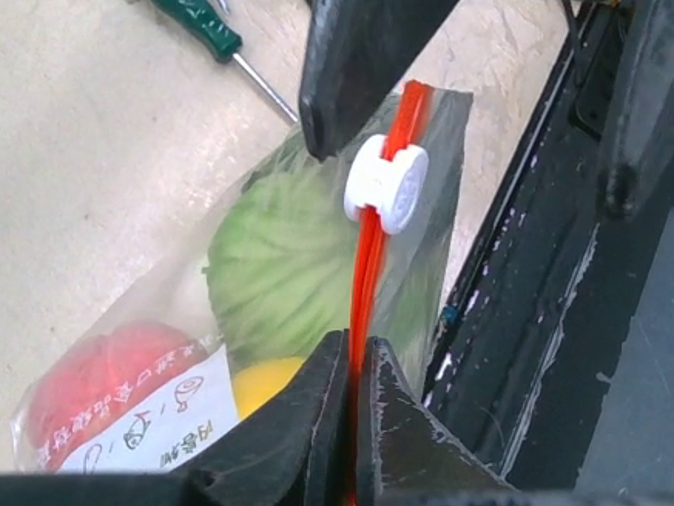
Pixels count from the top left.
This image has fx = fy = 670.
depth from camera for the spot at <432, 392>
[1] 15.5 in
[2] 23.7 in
1
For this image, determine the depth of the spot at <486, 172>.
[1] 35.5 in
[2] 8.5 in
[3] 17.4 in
3
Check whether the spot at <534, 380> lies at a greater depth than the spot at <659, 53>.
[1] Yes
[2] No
1
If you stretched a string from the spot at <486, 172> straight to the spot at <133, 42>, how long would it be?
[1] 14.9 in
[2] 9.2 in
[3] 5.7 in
2
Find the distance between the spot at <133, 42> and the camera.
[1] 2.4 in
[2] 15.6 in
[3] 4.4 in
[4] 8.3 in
2
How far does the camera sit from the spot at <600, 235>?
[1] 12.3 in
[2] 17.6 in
2
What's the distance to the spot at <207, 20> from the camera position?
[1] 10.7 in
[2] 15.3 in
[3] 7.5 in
2
